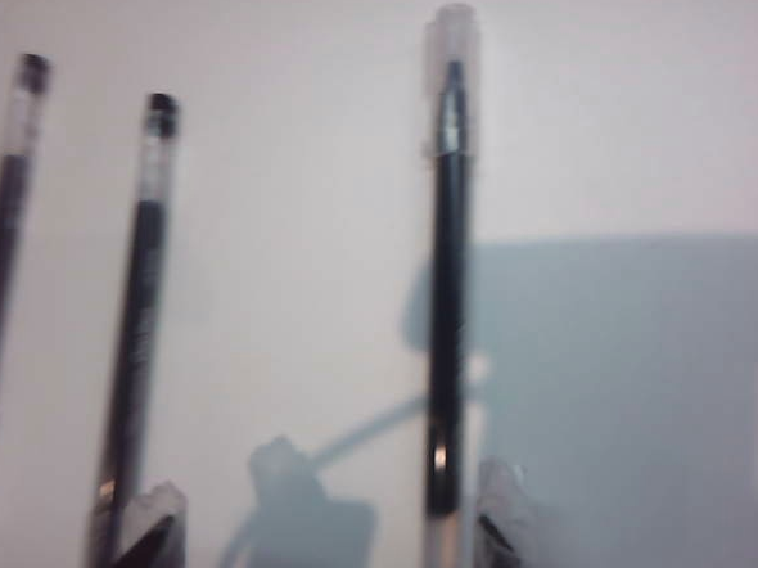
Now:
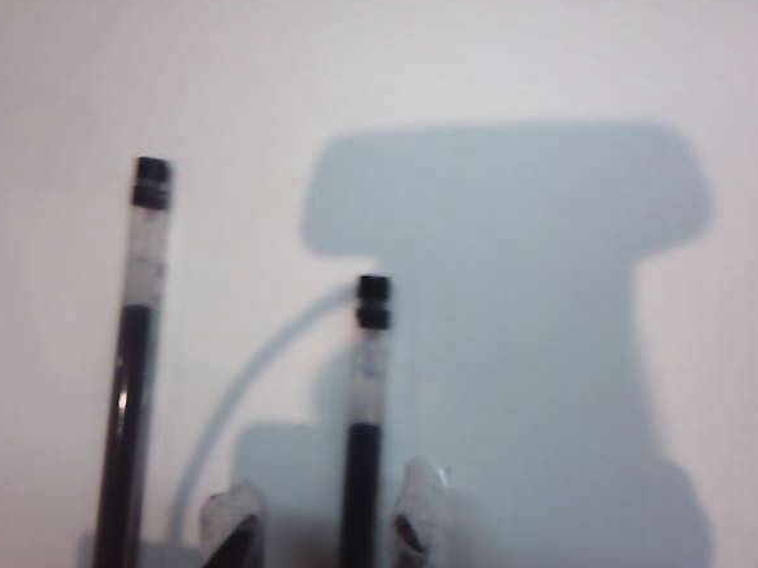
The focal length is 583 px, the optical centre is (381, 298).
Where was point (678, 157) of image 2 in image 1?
out of view
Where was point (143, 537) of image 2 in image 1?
[1, 333]
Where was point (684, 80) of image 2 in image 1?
out of view
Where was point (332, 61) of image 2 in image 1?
out of view
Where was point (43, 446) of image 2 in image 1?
out of view
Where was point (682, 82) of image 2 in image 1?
out of view
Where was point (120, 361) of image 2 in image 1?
out of view
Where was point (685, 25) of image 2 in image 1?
out of view
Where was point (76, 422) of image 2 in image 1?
out of view
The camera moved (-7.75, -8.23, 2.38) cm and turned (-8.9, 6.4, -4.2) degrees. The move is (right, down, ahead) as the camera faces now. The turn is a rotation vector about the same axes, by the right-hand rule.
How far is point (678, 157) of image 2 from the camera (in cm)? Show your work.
In image 1: out of view, so can't triangulate
Estimated depth ~ 11.6 cm
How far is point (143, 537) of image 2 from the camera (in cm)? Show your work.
In image 1: (1, 333)
Lens distortion: small
Corrected for the turn = (1, 333) rotated by (8.9, -6.4, 4.2) degrees = (-101, 208)
Parallax in y = 208 - 537 = -329 px
Pixels from centre = 208 - 298 = -90 px
Depth = (focal length * move down - pixels from centre * move ahead) / parallax = (583 * (-8.23) - (-90) * 2.38) / (-329) = (-4798.09 - (-214.2)) / (-329) = -4583.89 / (-329) = 13.9 cm
